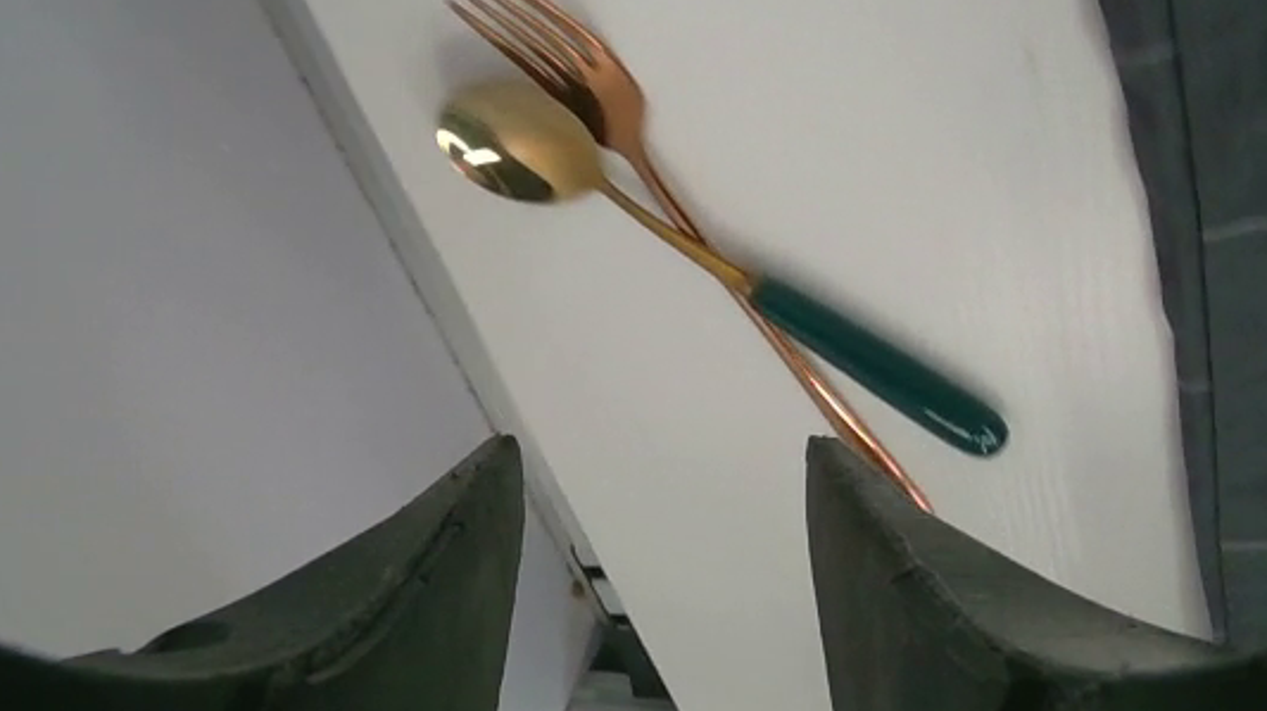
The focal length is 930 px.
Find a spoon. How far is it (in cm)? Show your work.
Position in the image: (507, 134)
Endpoints: (451, 97), (987, 455)
Size in the image = √((987 - 451)² + (455 - 97)²) = 645 px
Actual size ≈ 18.3 cm
Distance from the camera = focal length × actual size / size in the image = 930 × 18.3 / 645 = 26.4 cm
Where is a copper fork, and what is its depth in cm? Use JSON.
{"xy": [517, 20], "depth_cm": 25.7}
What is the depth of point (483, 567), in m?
0.117
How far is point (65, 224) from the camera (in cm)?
28.2
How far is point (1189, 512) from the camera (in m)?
0.263
